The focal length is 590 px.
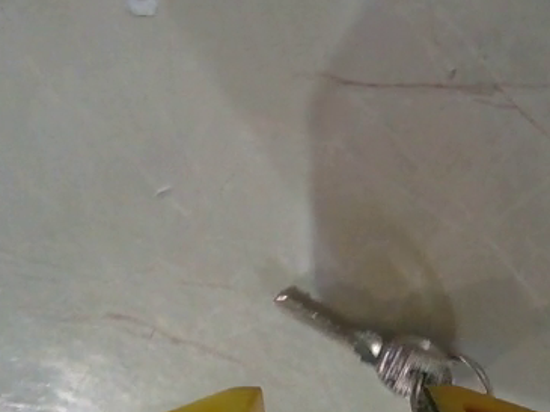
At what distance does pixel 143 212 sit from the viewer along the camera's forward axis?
0.117m

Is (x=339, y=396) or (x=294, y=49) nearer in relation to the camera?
(x=294, y=49)

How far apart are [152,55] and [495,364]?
77mm

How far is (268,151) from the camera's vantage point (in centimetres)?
9.8

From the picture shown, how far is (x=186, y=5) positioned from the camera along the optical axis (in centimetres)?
9.3

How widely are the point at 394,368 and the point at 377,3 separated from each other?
0.203 feet

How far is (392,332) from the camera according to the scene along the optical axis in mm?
102

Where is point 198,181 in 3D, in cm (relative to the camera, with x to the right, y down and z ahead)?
(-1.3, -0.4, 10.7)

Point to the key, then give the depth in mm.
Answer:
(332, 323), 107 mm

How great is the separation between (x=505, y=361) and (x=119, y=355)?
8.7 centimetres

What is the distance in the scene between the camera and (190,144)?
4.12 inches

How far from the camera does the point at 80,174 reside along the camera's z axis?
0.120 meters

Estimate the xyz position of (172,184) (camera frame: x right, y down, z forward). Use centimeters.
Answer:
(-1.8, -0.4, 11.1)

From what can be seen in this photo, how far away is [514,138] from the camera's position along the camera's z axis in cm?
7.9

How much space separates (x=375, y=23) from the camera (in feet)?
0.265

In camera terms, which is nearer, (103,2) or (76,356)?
(103,2)

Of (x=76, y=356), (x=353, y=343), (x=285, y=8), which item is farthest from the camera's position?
(x=76, y=356)
